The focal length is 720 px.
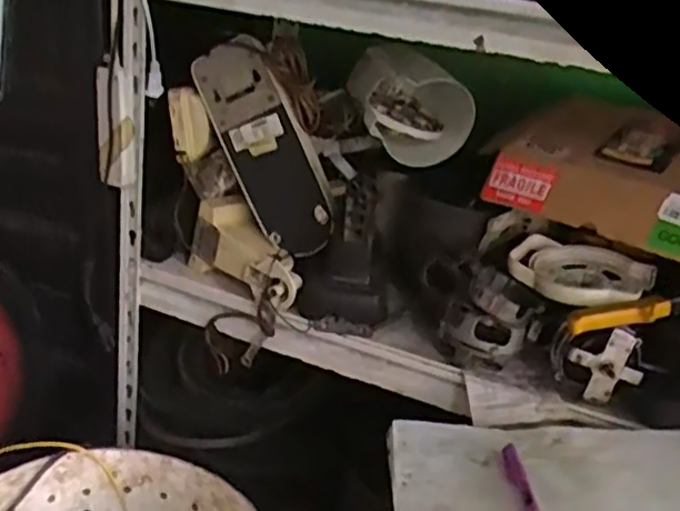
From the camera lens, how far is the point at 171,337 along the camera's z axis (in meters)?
0.999

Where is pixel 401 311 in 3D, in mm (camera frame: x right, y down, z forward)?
(75, 68, 879)

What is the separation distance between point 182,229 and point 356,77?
30.0 cm

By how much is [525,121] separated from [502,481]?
49.2 centimetres

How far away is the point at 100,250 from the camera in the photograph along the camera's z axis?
95.3 centimetres

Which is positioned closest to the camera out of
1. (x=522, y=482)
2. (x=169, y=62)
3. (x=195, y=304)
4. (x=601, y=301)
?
(x=522, y=482)

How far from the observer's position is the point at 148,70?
0.836 m

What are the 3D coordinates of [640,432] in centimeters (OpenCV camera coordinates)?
(29.1, 17.2, 70.2)

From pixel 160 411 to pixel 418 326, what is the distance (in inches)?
16.56

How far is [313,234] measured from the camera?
0.881 metres

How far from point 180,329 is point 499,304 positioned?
18.04 inches

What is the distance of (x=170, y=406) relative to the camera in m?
1.061

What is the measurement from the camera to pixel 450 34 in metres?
0.685

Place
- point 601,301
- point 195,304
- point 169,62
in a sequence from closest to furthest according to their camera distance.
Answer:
point 601,301 < point 169,62 < point 195,304

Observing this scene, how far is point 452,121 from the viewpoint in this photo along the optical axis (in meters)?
0.948

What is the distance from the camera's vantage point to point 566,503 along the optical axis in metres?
0.597

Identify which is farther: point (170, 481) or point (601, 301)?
point (601, 301)

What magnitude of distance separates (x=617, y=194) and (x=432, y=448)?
33.6 cm

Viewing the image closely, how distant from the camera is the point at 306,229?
2.880ft

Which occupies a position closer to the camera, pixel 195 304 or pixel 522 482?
pixel 522 482

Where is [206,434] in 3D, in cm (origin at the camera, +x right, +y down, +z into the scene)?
(-17.7, 23.7, 95.8)

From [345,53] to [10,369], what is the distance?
576 mm

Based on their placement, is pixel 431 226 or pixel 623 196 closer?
pixel 623 196
